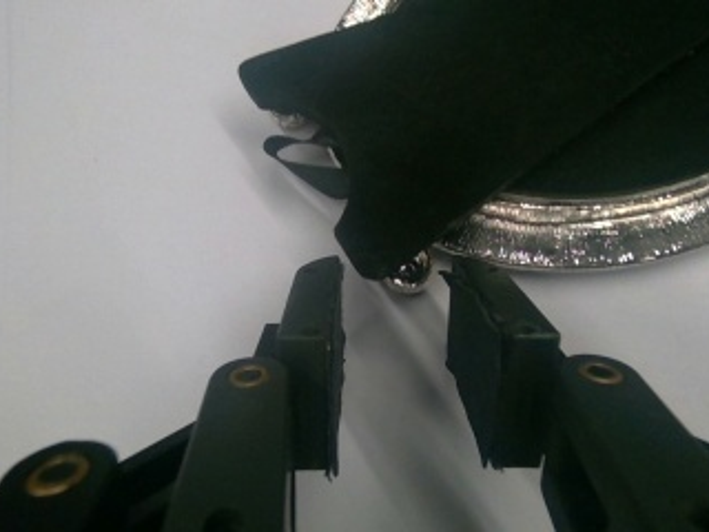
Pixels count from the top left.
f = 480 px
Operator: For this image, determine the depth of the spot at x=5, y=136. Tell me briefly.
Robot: I'd say 139 mm.
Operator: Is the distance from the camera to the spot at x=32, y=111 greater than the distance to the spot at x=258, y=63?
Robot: yes
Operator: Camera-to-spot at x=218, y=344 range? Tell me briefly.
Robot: About 114 mm.
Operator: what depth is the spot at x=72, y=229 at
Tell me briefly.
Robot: Estimated at 127 mm.
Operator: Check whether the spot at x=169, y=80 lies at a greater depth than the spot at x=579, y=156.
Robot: yes
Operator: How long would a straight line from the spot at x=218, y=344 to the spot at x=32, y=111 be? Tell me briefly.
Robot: It comes to 95 mm.
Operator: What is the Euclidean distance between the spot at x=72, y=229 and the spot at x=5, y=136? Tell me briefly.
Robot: Straight line: 41 mm.
